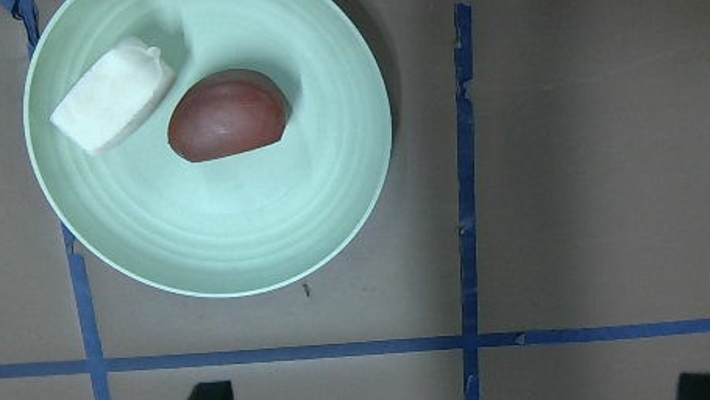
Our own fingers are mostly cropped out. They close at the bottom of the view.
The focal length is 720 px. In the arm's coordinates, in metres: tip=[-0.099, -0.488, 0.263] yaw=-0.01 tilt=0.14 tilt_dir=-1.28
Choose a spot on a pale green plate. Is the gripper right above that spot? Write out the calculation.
Pale green plate: pixel (242, 222)
Where the gripper would land: (398, 123)
Gap right in the image ≈ -0.095 m
Gap up in the image ≈ -0.059 m
Image right, in the arm's axes = (cos(yaw), sin(yaw)) = (cos(-0.01), sin(-0.01)) = (1.000, -0.010)
Image up, in the arm's axes = (-sin(yaw), cos(yaw)) = (0.010, 1.000)
Move = gap right * image right + gap up * image up = -0.095 * (1.000, -0.010) + (-0.059) * (0.010, 1.000) = (-0.096, -0.058) m
New position = tip + move = (-0.099, -0.488) + (-0.096, -0.058) = (-0.195, -0.546) m
Length of the move = sqrt((-0.096)^2 + (-0.058)^2) = 0.112 m
Lined up (within 0.02 m)? 0.112 >= 0.02, so no
